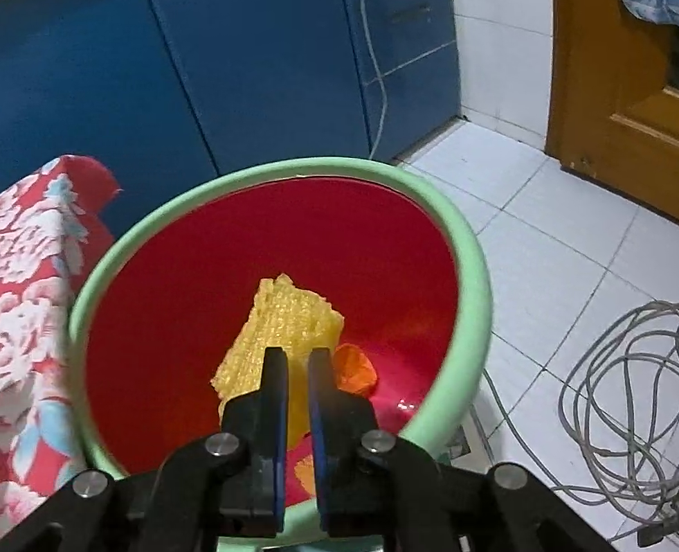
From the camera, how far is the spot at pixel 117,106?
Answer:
56.2 cm
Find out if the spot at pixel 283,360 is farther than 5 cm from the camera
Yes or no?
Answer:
Yes
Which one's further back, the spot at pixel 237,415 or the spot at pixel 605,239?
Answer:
The spot at pixel 605,239
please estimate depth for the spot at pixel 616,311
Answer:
73.1 cm
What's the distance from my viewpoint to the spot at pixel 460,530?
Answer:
7.0 cm
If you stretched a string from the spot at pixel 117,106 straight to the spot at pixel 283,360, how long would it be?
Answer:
62.8 cm
